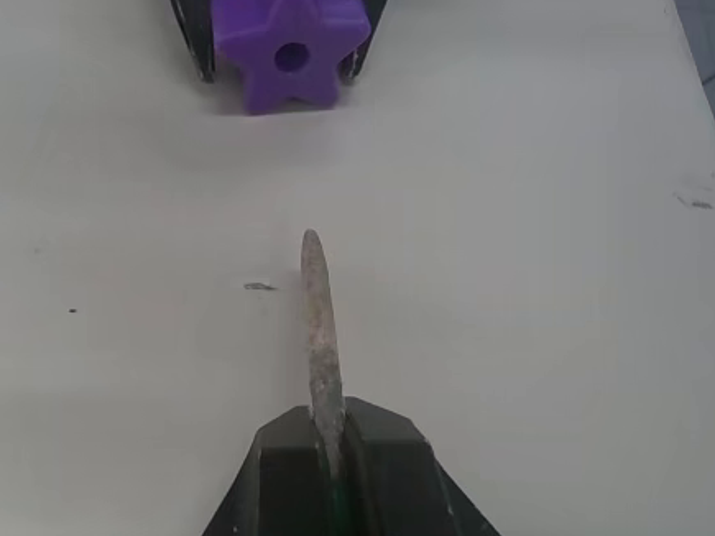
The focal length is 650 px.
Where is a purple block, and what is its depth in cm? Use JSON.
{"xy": [286, 25], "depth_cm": 13.0}
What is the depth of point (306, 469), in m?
0.08
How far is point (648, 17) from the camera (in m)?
0.17
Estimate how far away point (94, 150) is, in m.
0.14
